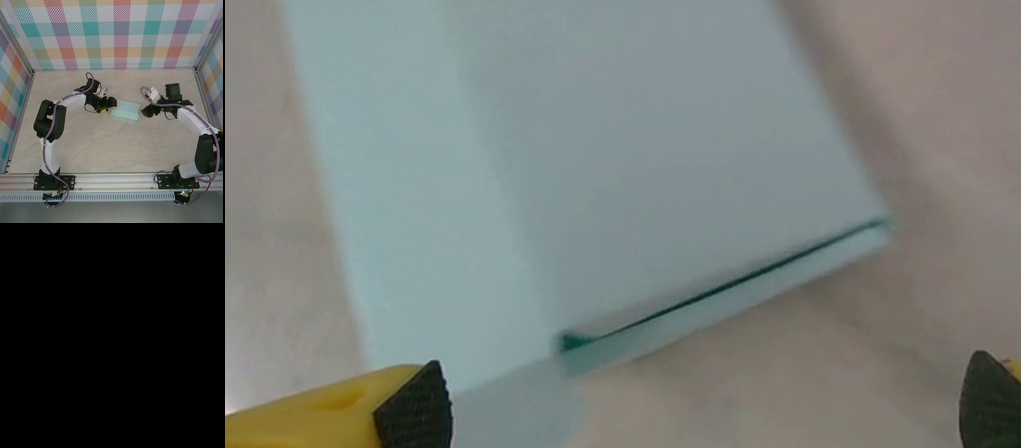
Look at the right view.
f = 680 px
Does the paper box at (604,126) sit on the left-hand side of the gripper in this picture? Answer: yes
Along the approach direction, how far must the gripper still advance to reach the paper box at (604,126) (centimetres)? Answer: ~9.8 centimetres
